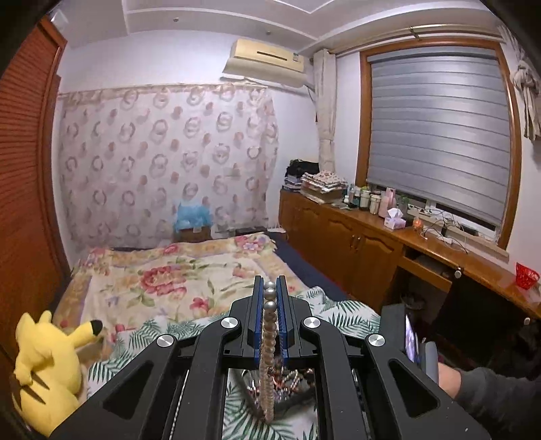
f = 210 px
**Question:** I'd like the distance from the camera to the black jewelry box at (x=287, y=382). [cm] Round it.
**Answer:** 28 centimetres

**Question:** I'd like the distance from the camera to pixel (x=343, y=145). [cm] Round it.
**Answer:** 195 centimetres

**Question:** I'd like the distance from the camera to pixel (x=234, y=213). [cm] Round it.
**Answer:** 216 centimetres

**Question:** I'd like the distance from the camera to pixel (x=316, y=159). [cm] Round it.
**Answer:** 233 centimetres

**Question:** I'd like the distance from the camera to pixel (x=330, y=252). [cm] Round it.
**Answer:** 174 centimetres

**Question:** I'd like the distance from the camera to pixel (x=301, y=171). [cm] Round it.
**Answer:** 208 centimetres

